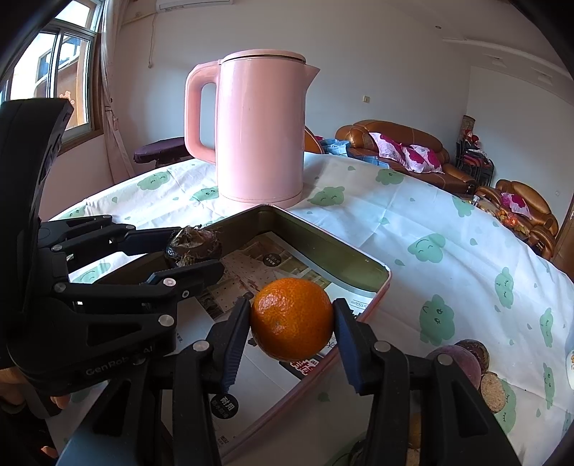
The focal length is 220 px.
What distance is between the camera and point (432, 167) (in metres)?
2.221

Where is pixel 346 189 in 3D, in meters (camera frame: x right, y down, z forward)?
(0.093, -0.094, 0.341)

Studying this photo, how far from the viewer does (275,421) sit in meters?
0.106

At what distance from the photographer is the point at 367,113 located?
7.624 ft

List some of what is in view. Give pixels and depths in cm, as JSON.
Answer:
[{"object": "round orange citrus fruit", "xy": [292, 318], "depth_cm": 10.3}]

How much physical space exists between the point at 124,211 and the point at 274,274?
0.286 m

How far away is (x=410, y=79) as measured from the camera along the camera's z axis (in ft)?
6.883

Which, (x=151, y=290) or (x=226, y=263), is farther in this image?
(x=226, y=263)

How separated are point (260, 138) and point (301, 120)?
0.066 meters

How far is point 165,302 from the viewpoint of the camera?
93mm

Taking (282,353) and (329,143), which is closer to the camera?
(282,353)

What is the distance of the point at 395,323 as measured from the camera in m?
0.170

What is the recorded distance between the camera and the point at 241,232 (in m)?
0.226

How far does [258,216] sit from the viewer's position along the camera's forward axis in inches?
9.12

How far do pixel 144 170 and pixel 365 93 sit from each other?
2744 mm

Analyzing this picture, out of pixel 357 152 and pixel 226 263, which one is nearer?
pixel 226 263

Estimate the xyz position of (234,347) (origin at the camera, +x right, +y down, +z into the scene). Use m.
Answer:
(-0.023, 0.042, 0.082)

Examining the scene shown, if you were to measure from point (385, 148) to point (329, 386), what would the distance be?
2.386m
